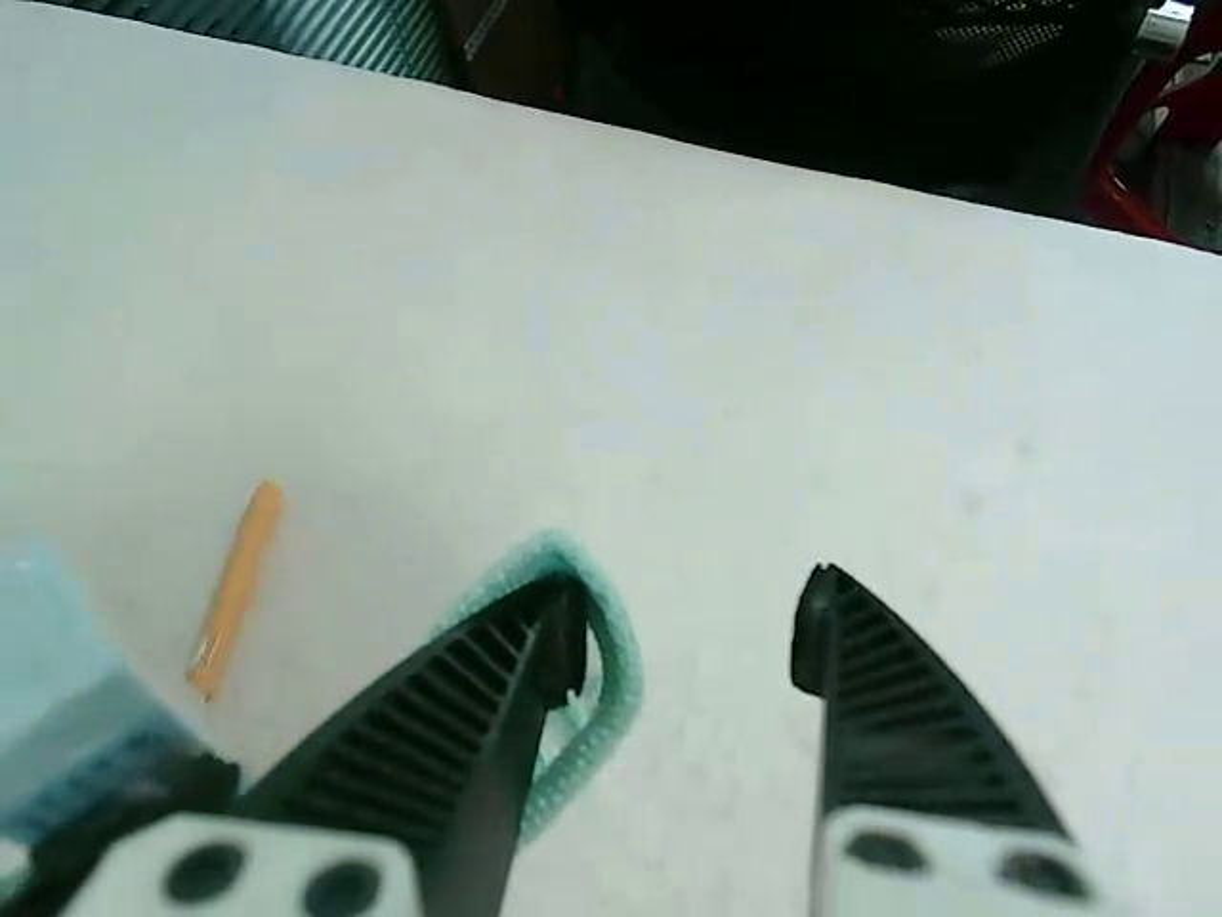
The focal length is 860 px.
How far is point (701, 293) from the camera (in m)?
0.380
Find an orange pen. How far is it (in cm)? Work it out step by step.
Pixel: (233, 583)
Opposite edges: (198, 692), (274, 484)
Span in the image = √((274 − 198)² + (692 − 484)²) = 221 px
True span ≈ 8.2 cm
Depth = focal length × true span / span in the image = 860 × 8.2 / 221 = 31.9 cm
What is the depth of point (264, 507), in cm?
34.2
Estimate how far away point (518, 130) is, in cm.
42.3
